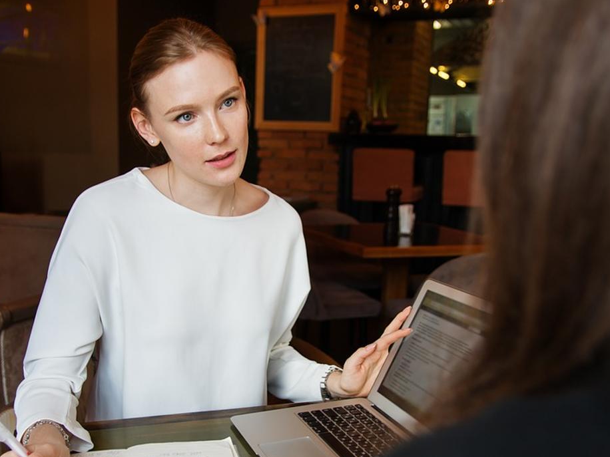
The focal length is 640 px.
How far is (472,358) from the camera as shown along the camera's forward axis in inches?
15.5

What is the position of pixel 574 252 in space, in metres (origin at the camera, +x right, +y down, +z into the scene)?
(0.14, 0.01, 0.33)

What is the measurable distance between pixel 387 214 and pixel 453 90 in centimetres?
520

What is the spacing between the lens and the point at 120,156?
22.5 feet

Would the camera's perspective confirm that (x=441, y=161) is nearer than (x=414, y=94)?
Yes

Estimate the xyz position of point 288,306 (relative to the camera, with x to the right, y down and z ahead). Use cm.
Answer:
(-4, 17, 139)

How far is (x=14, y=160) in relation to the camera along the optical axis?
6.67 meters

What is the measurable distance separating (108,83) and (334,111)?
2797 mm

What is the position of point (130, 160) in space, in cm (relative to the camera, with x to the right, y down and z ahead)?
(-192, -75, 701)

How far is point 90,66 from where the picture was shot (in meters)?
6.77

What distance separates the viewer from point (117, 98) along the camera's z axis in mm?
6774

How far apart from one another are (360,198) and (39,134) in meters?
3.81

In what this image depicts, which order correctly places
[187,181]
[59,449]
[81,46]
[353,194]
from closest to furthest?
[59,449], [187,181], [353,194], [81,46]

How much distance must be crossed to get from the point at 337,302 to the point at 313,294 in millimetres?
115

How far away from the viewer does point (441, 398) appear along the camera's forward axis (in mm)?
403

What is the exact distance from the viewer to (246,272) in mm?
1301

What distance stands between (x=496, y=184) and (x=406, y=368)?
0.65m

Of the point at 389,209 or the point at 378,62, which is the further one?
the point at 378,62

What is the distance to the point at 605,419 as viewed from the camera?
324mm

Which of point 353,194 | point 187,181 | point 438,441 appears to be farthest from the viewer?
point 353,194

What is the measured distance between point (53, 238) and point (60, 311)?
1294mm

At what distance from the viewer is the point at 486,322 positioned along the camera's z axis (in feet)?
1.28

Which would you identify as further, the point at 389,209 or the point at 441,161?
the point at 441,161
